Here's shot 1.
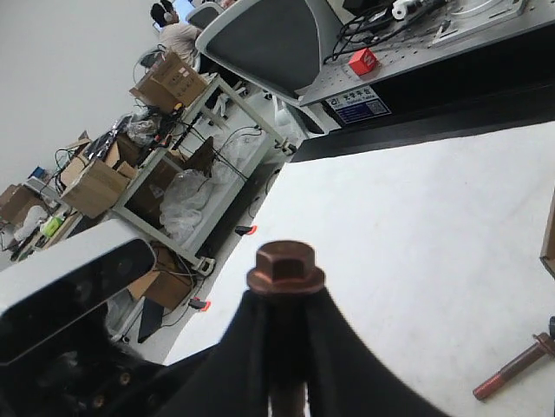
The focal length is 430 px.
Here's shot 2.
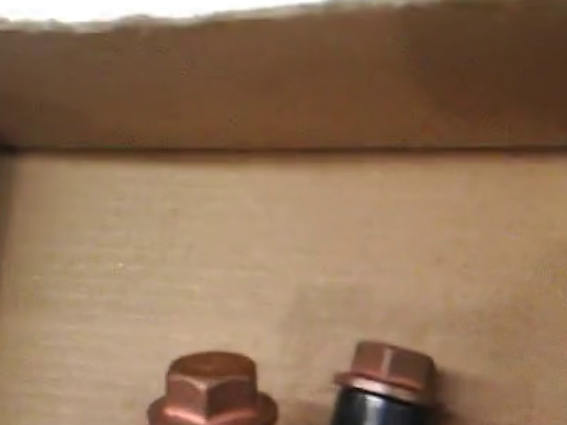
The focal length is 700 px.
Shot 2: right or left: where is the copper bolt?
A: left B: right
B
